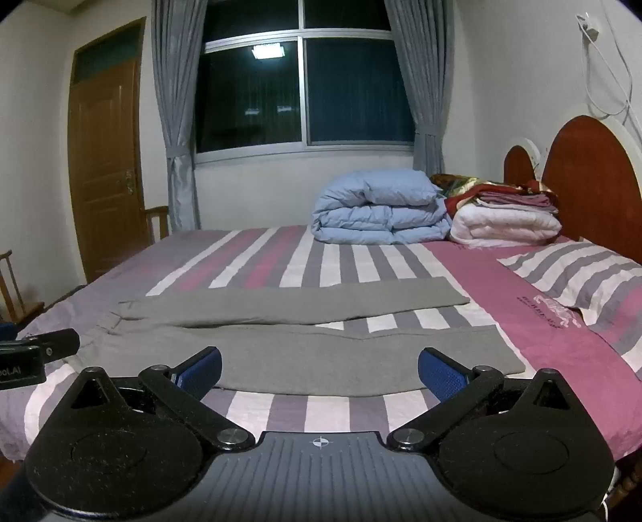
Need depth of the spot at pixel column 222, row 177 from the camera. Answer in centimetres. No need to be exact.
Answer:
187
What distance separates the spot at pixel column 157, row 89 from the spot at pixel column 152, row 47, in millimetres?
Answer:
373
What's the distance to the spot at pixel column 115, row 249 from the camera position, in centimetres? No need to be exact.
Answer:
196
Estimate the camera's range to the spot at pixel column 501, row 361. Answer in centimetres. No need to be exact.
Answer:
41
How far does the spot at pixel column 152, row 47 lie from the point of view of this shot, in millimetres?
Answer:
1378
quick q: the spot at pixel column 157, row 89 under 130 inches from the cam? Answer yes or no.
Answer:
yes
